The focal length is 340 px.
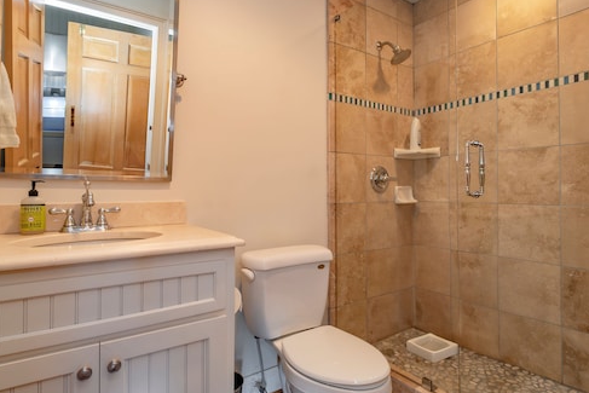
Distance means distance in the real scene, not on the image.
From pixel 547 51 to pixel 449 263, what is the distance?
1.26 m

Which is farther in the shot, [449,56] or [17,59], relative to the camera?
[449,56]

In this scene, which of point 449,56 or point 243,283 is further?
point 449,56

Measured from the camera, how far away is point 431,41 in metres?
2.21

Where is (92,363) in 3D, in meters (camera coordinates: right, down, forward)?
(-0.50, 0.42, 0.85)

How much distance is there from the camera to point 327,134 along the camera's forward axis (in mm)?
1916

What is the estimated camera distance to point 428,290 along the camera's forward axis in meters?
2.19

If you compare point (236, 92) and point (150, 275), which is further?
point (236, 92)

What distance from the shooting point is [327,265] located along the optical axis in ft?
5.23

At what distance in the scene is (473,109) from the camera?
1.99 meters

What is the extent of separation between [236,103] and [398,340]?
1.70m

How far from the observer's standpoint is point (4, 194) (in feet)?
3.90

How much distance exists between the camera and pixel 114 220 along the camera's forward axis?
1333 millimetres

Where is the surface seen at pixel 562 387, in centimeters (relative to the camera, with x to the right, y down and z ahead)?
(130, 93, 157)

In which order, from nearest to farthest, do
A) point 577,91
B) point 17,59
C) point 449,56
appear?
point 17,59 → point 577,91 → point 449,56

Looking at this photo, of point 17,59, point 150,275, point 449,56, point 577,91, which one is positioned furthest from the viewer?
point 449,56

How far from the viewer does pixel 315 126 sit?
6.15 feet

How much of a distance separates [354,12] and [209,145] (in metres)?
1.23

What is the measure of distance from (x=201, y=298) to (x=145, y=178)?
0.65 m

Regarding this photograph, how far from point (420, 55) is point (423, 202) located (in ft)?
3.26

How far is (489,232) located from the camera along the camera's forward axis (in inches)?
75.2

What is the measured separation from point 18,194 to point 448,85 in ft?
7.36

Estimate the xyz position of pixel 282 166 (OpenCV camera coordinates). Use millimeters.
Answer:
(-60, -154, 1758)
